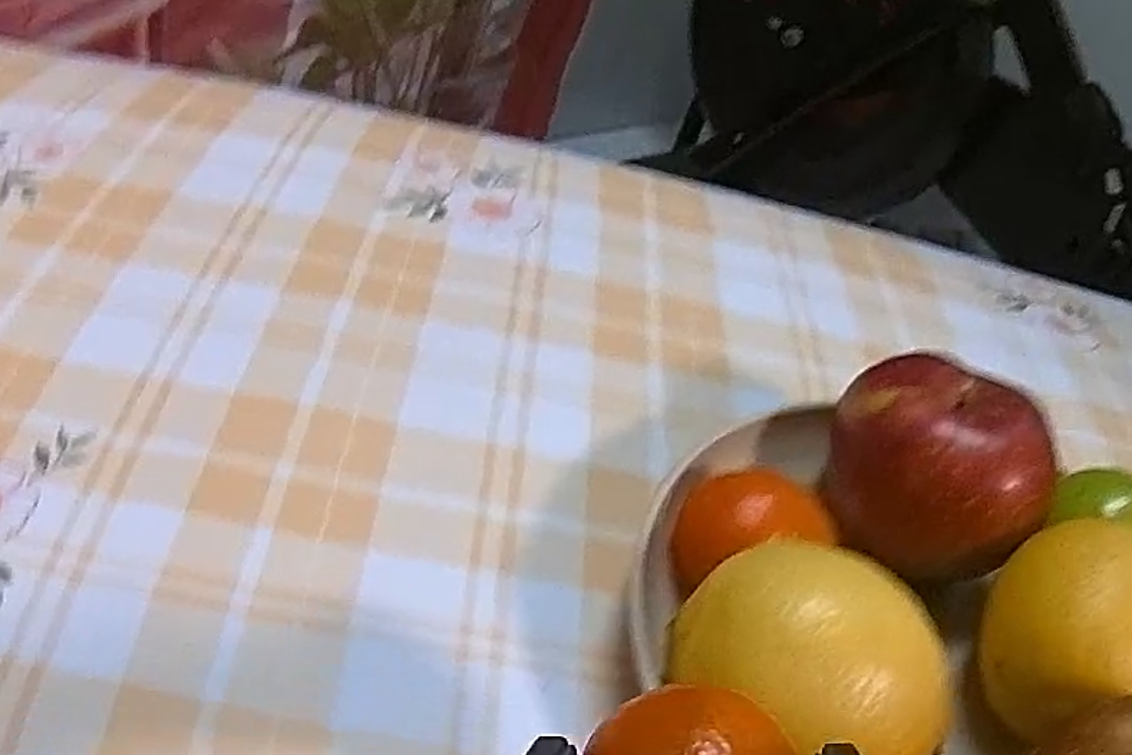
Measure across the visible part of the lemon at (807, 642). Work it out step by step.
True size ≈ 6.2 cm
Edges: (704, 580), (947, 727)
Size in pixels = √((947 − 704)² + (727 − 580)²) = 284 px
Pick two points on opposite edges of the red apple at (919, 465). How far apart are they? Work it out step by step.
True size ≈ 6.2 cm
Edges: (831, 427), (1043, 519)
Size in pixels = √((1043 − 831)² + (519 − 427)²) = 231 px
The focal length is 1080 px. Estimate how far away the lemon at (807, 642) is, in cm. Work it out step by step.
Distance from the camera = focal length × true size / size in pixels = 1080 × 6.2 / 284 = 23.6 cm
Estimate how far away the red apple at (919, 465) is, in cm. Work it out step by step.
Distance from the camera = focal length × true size / size in pixels = 1080 × 6.2 / 231 = 29.0 cm
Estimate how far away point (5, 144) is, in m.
0.340
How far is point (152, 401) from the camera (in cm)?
27.3
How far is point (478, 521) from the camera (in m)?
0.280
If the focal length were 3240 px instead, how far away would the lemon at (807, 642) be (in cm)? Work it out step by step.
Distance from the camera = focal length × true size / size in pixels = 3240 × 6.2 / 284 = 70.7 cm
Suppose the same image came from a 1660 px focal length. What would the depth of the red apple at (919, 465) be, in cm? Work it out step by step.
Distance from the camera = focal length × true size / size in pixels = 1660 × 6.2 / 231 = 44.6 cm
